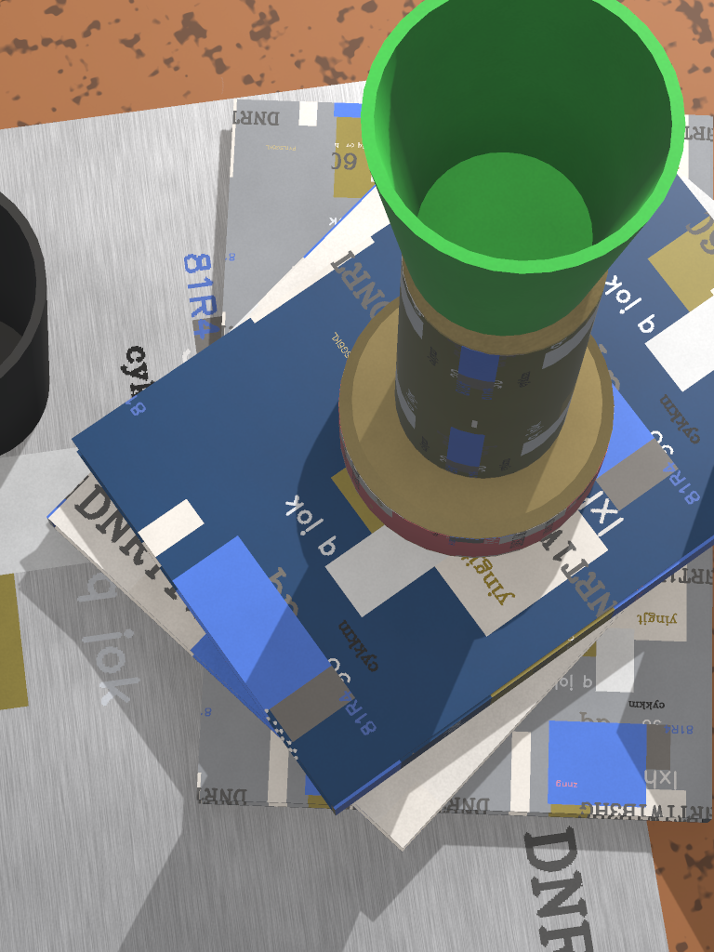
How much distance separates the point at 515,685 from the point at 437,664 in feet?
0.09

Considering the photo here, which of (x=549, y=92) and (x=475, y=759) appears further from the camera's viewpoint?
(x=475, y=759)

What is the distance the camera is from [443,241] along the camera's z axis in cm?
54.8

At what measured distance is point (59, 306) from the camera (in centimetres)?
84.6

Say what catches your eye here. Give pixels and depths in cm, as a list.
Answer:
- cup [519, 151]: 63.2 cm

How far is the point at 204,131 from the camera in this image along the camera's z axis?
0.86 m

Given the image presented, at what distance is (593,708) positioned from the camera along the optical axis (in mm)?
800

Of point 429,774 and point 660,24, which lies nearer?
point 429,774

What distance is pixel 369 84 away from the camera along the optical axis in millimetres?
557

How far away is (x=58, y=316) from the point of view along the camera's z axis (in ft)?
2.77

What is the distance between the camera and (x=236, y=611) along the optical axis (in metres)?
0.78

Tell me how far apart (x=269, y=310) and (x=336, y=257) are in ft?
0.12

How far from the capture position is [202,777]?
79.4 centimetres

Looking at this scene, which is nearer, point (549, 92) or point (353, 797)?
point (549, 92)

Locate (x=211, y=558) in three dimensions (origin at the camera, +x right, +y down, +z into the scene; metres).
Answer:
(-0.046, 0.026, 0.784)

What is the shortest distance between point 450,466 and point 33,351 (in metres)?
0.13

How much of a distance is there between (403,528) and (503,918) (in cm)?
13.2

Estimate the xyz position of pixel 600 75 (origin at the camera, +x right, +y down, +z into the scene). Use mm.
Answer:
(57, -94, 585)
